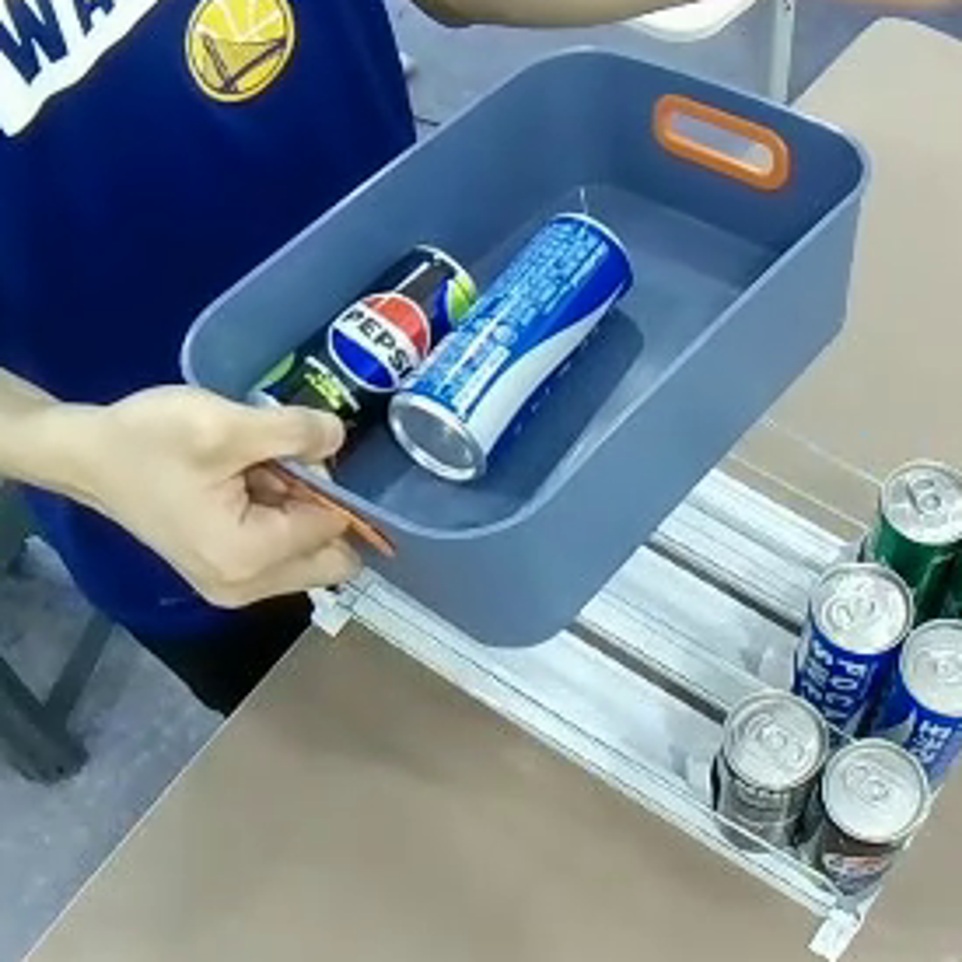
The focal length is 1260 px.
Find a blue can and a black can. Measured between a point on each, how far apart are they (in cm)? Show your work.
Blue can: pixel (508, 337), depth ≈ 53.0 cm
Black can: pixel (376, 337), depth ≈ 53.9 cm
Difference across the image ≈ 5.9 cm
Depth difference = 53.9 - 53.0 = 0.9 cm
Straight-line distance = √(difference across the image² + depth difference²) = √(5.9² + 0.9²) = 6.0 cm
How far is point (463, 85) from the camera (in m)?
2.26
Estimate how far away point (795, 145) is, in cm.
56.1
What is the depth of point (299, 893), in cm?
70.3
